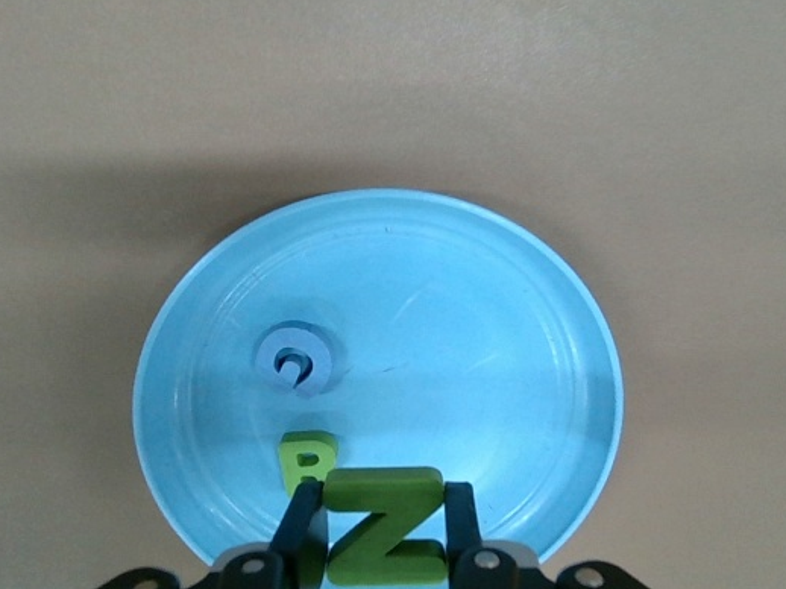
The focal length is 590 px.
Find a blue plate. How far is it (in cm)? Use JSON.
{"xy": [477, 368], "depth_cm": 25.4}
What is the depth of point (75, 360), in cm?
24.3
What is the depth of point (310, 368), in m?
0.24
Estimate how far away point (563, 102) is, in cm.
22.7
